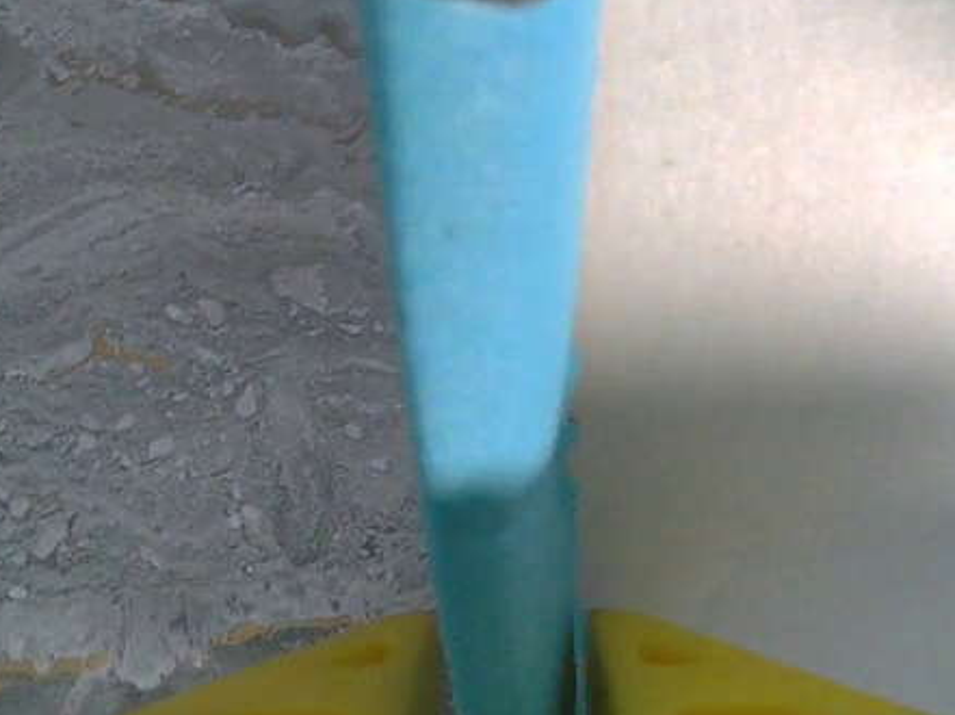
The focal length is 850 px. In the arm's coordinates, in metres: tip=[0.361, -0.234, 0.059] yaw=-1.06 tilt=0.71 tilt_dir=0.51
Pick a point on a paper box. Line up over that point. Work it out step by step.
Paper box: at (488, 250)
Going straight down, the gripper lands at: (509, 659)
Error right in the picture ~ -0.001 m
Error up in the picture ~ 0.029 m
Picture right, in the arm's axes = (cos(yaw), sin(yaw)) = (cos(-1.06), sin(-1.06)) = (0.489, -0.872)
Picture up, in the arm's axes = (-sin(yaw), cos(yaw)) = (0.872, 0.489)
Move = error right * picture right + error up * picture up = -0.001 * (0.489, -0.872) + 0.029 * (0.872, 0.489) = (0.025, 0.015) m
Target = tip + move = (0.361, -0.234) + (0.025, 0.015) = (0.386, -0.219) m
Distance to move = sqrt(0.025**2 + 0.015**2) = 0.029 m
Lined up before moving (within 0.02 m)? 0.029 >= 0.02, so no
